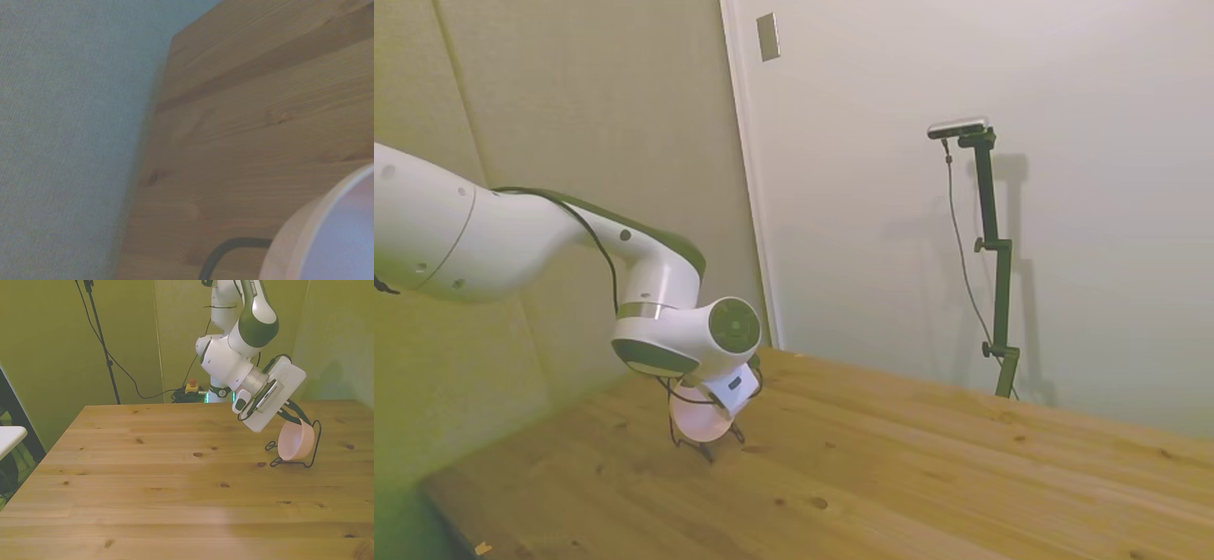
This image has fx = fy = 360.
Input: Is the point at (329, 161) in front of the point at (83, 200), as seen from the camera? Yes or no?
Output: Yes.
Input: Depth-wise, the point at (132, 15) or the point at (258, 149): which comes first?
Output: Going with the point at (258, 149).
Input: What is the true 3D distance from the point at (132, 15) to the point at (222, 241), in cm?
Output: I'd say 50.2 cm.
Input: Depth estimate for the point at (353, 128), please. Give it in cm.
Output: Roughly 27.3 cm.
